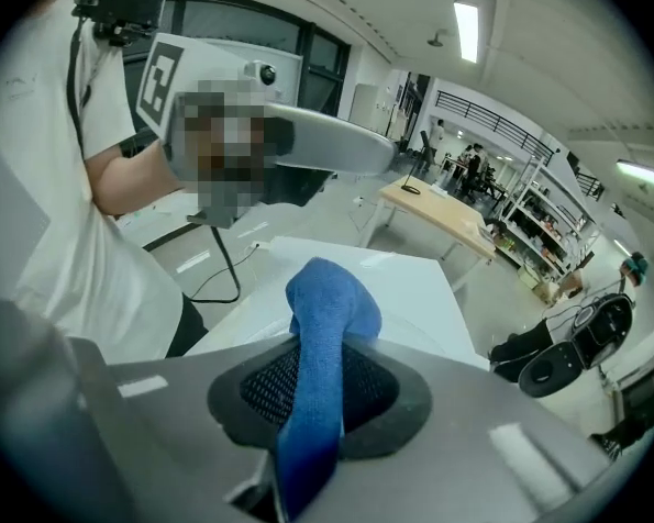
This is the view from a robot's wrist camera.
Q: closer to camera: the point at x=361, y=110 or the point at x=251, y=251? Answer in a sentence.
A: Weighing the point at x=361, y=110 against the point at x=251, y=251 for camera distance, the nearer is the point at x=251, y=251.
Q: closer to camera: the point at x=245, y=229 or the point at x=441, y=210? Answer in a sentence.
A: Weighing the point at x=245, y=229 against the point at x=441, y=210 for camera distance, the nearer is the point at x=441, y=210.
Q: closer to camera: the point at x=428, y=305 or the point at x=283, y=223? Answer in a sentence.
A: Weighing the point at x=428, y=305 against the point at x=283, y=223 for camera distance, the nearer is the point at x=428, y=305.
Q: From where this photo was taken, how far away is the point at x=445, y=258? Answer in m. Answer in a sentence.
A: Looking through the camera, the point at x=445, y=258 is about 1.83 metres away.
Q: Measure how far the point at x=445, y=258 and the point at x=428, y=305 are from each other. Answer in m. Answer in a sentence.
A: In the real scene, the point at x=445, y=258 and the point at x=428, y=305 are separated by 2.12 metres, point to point.
